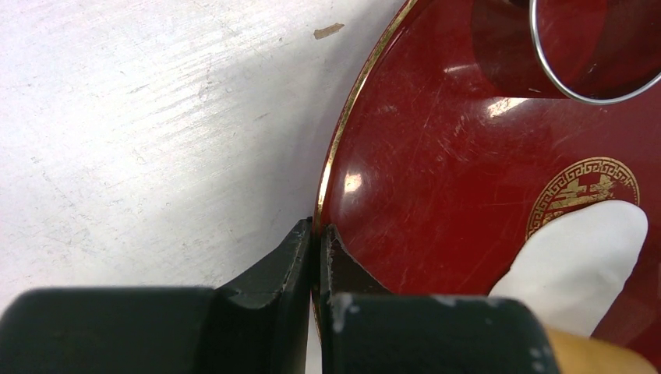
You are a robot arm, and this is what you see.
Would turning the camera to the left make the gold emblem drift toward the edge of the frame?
Yes.
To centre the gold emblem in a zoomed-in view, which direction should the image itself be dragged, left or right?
Left.
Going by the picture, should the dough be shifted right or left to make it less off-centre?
Left.
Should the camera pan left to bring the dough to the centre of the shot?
No.
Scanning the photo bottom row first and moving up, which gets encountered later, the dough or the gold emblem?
The gold emblem.
